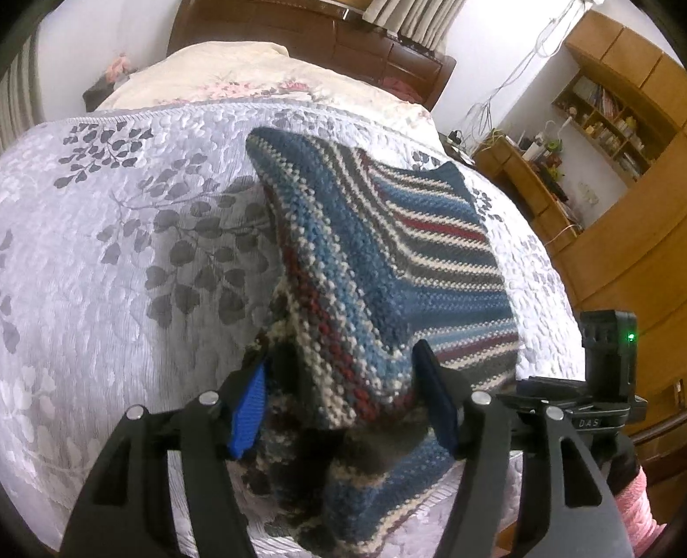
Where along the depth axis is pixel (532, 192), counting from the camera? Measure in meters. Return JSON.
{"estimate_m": 1.555}
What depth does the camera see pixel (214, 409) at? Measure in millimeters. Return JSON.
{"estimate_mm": 69}
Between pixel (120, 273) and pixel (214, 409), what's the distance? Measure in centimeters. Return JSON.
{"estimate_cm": 19.0}
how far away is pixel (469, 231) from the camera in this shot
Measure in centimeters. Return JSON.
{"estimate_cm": 24.4}
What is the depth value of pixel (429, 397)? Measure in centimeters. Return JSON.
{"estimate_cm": 9.2}
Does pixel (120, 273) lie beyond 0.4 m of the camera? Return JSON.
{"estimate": false}
